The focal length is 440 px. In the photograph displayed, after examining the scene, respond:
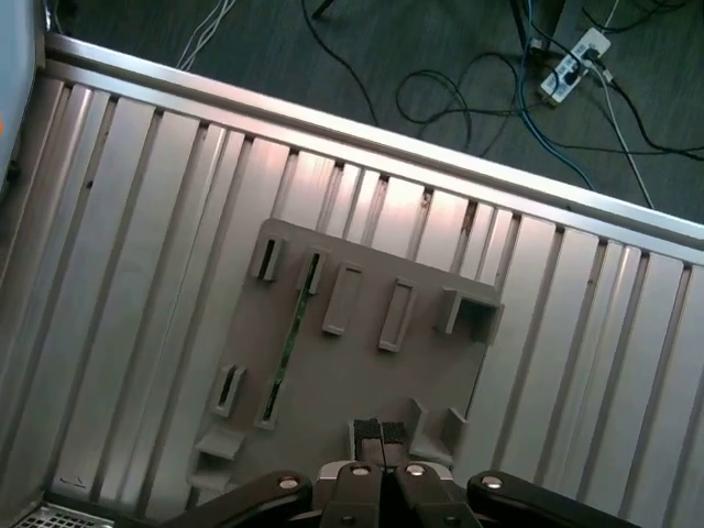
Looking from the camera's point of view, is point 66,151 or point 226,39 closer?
point 66,151

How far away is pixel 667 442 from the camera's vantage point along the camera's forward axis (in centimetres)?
37.2

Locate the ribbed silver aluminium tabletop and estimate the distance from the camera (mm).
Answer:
[133, 220], 362 mm

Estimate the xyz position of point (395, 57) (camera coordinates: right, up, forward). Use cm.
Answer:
(12.7, 59.8, 121.8)

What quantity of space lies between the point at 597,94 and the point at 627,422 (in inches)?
46.14

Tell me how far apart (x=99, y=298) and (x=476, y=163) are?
1.109ft

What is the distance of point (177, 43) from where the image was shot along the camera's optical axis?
47.38 inches

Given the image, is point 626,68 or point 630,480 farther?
point 626,68

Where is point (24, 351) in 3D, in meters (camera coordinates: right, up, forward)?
(-0.269, -0.067, 0.356)

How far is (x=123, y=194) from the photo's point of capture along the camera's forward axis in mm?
363

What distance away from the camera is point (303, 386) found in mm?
358

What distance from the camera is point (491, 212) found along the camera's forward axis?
37.5 cm

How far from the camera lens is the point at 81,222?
0.36 m

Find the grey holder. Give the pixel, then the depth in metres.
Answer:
(363, 380), 0.359 metres

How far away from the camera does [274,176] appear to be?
0.37m

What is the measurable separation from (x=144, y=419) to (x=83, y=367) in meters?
0.07

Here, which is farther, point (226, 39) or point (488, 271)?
point (226, 39)

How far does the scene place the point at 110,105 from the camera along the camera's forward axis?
370 millimetres

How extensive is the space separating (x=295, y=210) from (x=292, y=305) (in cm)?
7.9
